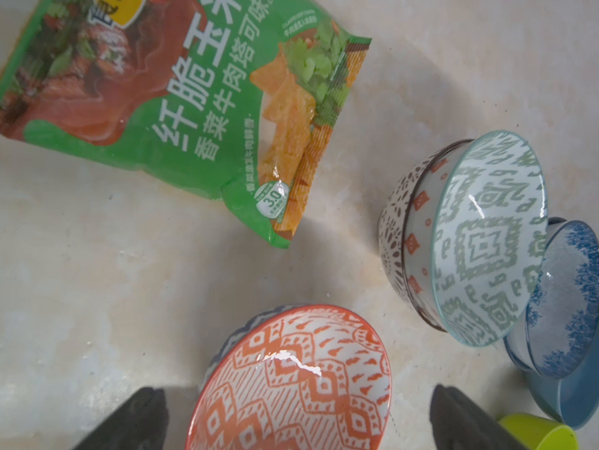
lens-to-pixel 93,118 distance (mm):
120
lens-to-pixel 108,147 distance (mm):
127
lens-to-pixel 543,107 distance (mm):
327
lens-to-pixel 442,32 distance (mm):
250
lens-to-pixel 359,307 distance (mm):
240
